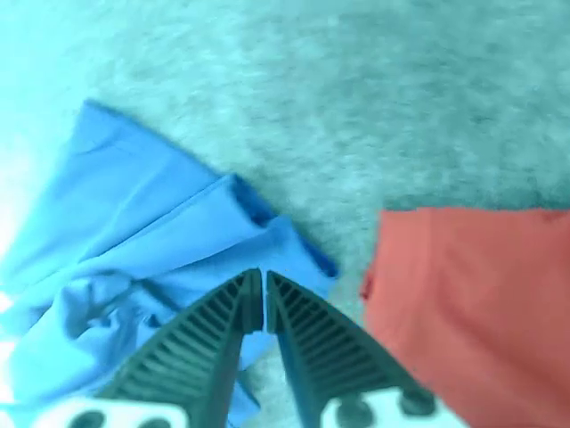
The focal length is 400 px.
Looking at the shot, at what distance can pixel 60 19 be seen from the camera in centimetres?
21.6

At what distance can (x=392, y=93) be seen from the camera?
0.210 metres

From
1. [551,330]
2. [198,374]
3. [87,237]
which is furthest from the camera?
[87,237]

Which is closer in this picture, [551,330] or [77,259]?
[551,330]

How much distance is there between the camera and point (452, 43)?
0.671 ft

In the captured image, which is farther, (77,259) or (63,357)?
(77,259)

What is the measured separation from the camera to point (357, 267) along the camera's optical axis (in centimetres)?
22.6

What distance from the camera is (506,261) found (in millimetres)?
197

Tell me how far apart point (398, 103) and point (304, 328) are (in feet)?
0.488

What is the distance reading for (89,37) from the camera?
21.7cm

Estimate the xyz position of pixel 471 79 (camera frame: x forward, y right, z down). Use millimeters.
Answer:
(207, 96, -69)

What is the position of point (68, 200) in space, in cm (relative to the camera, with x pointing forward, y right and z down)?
(22.5, -12.0, -0.8)

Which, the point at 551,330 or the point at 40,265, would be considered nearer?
the point at 551,330

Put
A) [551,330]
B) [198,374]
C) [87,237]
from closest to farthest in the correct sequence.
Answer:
[198,374] → [551,330] → [87,237]

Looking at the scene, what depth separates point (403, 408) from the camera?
75mm

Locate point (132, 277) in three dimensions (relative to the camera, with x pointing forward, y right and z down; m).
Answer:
(0.213, -0.080, 0.033)

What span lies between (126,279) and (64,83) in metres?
0.113

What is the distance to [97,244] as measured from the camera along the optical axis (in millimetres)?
231

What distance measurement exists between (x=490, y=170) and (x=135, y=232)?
0.196m

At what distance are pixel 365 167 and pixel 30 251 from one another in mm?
194

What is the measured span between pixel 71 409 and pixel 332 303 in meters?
0.172

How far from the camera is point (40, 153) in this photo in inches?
9.01

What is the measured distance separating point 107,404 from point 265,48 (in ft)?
0.604
